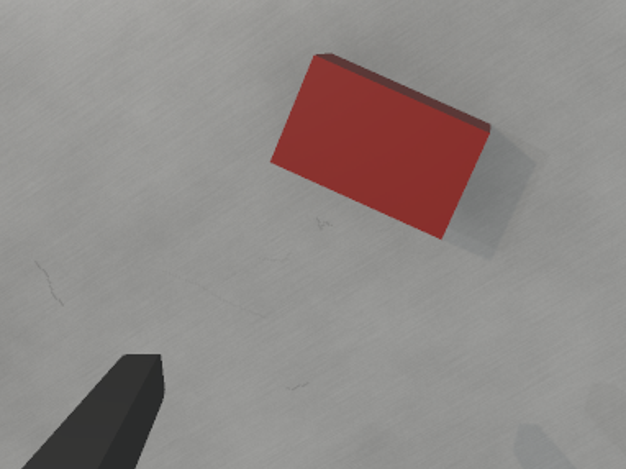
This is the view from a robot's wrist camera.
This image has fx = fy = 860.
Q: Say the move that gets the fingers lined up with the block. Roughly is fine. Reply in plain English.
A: Move the gripper 10mm to the left and 5mm up.
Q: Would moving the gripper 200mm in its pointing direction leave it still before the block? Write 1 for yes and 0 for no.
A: 0
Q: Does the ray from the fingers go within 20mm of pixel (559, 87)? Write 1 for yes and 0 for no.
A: 0
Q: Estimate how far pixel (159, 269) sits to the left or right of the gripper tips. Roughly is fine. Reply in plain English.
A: 79mm to the left, more or less.
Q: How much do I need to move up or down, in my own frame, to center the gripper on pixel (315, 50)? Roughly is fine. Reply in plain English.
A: Estimate: 22mm up.
